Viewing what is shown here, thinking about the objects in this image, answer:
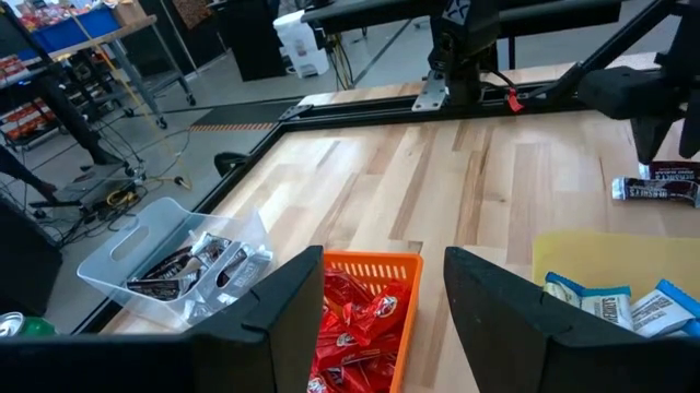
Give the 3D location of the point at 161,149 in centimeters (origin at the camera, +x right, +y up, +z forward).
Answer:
(-195.0, 51.9, 358.4)

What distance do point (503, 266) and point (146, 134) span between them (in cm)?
445.7

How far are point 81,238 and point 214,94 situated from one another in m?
2.63

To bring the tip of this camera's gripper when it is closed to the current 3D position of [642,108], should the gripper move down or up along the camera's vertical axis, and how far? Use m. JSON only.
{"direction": "up", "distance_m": 0.096}

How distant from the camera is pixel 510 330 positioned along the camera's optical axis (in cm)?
7.0

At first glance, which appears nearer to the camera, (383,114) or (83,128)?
(383,114)

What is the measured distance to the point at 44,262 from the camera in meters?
2.23

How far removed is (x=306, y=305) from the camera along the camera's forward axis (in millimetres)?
81

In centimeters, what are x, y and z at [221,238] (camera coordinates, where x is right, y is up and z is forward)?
(-17.6, -5.2, 47.3)

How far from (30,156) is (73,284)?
10.159ft

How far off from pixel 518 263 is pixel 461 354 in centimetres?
11.1

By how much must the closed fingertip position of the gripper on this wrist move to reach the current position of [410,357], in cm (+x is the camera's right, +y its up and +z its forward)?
(3.9, -11.6, 19.2)

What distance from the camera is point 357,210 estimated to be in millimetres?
479

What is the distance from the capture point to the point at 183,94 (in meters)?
4.92

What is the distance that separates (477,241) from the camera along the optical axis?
37.9cm

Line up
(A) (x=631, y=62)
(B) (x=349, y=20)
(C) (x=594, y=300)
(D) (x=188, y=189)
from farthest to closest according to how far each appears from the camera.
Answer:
1. (D) (x=188, y=189)
2. (B) (x=349, y=20)
3. (A) (x=631, y=62)
4. (C) (x=594, y=300)

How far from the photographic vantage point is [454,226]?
0.41 metres

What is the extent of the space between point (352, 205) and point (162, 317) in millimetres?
263

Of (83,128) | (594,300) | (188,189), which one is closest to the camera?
(594,300)

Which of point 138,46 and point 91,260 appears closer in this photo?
point 91,260

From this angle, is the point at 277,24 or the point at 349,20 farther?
the point at 277,24

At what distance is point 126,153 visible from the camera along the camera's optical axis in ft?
11.89

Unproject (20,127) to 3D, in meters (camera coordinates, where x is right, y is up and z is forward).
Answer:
(-4.153, 0.909, 4.379)

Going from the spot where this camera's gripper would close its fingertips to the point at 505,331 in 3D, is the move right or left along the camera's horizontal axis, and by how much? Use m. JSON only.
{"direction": "right", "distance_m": 0.021}

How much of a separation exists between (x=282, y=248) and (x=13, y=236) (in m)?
2.54

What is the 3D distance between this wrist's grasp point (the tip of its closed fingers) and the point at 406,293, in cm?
20.9

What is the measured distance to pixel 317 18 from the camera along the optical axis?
98.0 cm
